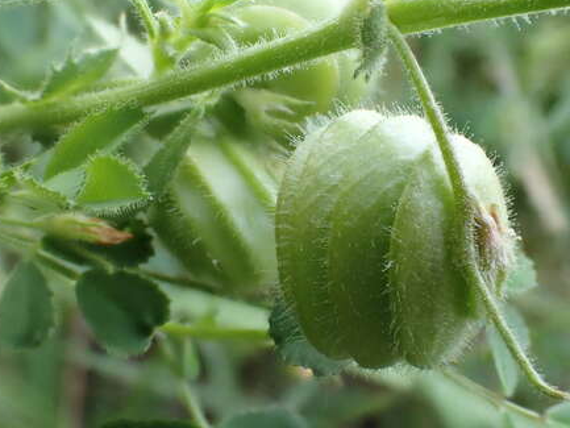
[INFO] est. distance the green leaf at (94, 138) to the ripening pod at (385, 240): 16 mm
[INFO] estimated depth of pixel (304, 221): 71 mm
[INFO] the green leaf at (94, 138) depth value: 74 mm
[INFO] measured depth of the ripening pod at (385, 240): 69 mm
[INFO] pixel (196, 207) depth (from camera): 80 mm
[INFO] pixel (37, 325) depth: 82 mm
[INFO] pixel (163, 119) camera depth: 81 mm
